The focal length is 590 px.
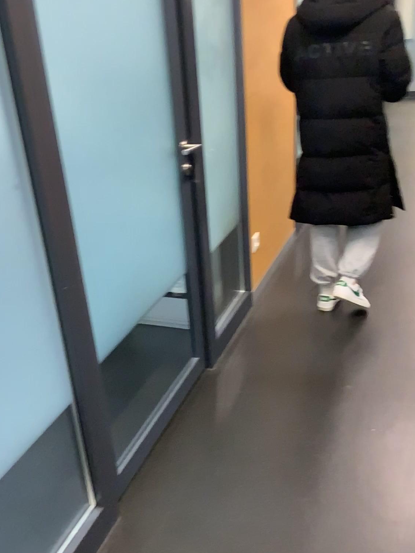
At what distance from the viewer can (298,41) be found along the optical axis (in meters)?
2.60

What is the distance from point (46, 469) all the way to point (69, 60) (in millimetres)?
1409

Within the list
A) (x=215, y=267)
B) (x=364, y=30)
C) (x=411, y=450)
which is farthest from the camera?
(x=215, y=267)

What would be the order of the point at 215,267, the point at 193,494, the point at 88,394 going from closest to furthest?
the point at 88,394 < the point at 193,494 < the point at 215,267

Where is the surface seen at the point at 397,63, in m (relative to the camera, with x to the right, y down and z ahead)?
(0.80, -0.90, 2.51)

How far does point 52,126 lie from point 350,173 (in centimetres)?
166

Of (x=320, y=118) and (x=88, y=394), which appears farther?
(x=320, y=118)

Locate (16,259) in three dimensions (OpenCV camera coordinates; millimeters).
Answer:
(-444, -40, 1349)

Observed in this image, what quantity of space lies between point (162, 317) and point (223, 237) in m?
0.55

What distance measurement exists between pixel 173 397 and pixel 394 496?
911mm

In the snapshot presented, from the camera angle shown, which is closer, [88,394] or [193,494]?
[88,394]

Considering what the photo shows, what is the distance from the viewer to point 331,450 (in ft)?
6.97

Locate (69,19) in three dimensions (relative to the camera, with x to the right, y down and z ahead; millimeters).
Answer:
(-353, -656, 1492)

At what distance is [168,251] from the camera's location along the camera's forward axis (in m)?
2.21

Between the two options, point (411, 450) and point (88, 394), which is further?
point (411, 450)

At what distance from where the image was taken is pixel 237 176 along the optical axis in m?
2.79

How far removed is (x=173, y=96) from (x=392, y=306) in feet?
5.48

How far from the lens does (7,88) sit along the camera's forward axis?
1.29 m

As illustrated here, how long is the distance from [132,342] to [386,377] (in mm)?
1197

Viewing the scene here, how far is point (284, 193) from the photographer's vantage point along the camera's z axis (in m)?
3.43

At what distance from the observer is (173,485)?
2005 millimetres

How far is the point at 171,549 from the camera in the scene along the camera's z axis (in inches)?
69.2

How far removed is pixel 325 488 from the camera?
1.95 m
